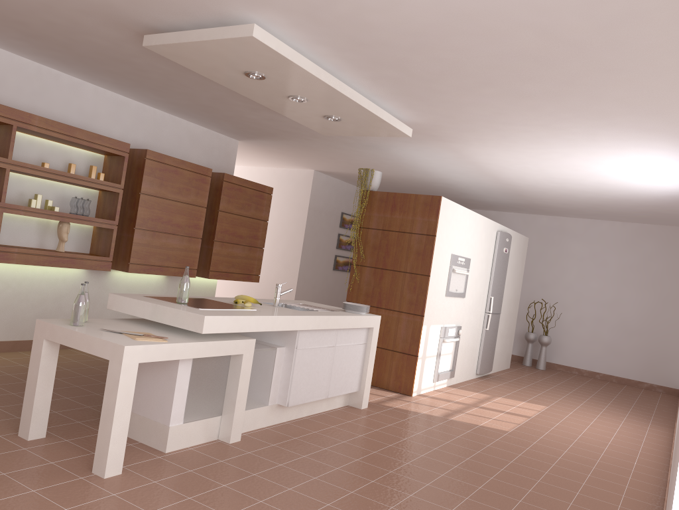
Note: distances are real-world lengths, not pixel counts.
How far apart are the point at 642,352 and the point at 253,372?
730cm

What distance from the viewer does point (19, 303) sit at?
514cm

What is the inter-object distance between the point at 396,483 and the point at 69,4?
3435 mm

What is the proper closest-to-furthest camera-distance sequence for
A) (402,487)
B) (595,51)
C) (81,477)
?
1. (81,477)
2. (595,51)
3. (402,487)

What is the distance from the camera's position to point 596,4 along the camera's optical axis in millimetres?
2611

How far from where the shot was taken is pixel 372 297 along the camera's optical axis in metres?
6.10

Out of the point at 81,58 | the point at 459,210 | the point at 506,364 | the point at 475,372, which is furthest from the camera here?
the point at 506,364

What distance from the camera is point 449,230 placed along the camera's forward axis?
6.10m

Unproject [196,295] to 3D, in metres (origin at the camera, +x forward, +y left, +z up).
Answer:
(6.97, 1.69, -0.48)

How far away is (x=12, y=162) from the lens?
4575 mm

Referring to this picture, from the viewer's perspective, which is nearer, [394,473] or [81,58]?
[394,473]

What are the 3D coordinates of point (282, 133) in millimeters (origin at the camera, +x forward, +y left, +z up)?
(6401, 617, 1325)

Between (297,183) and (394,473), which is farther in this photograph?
(297,183)

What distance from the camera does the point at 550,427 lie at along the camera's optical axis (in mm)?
5342

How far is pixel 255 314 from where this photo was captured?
3692 mm

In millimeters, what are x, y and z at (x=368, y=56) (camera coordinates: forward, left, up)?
(3669, -180, 1239)

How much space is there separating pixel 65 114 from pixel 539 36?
4169mm

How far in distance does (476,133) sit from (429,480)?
300 cm

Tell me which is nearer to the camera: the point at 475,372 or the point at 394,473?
the point at 394,473

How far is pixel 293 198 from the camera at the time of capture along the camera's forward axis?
8863mm

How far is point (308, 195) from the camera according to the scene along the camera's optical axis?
872 cm

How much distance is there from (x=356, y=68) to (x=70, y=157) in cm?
292

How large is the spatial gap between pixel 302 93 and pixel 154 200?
7.51ft
